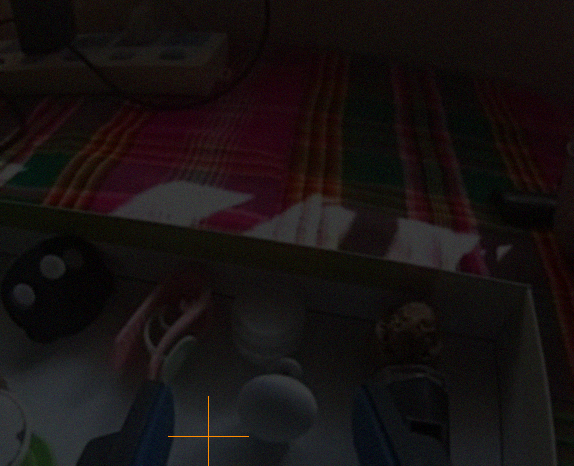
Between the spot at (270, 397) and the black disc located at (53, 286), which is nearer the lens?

the spot at (270, 397)

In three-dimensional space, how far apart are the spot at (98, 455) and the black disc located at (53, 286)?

11.2 centimeters

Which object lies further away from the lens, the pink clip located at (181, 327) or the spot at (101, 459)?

the pink clip located at (181, 327)

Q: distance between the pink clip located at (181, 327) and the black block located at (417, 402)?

8.5 centimeters

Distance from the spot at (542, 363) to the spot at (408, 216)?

12.5 centimeters

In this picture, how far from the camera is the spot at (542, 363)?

14.5 centimeters

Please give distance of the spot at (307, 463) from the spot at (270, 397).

2.9 centimeters

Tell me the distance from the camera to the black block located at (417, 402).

14.8 centimeters

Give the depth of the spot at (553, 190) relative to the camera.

29.1 centimeters

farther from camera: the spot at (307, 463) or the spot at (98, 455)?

the spot at (307, 463)

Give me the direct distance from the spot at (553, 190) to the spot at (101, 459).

30.6 centimeters

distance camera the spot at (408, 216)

25.6 centimeters

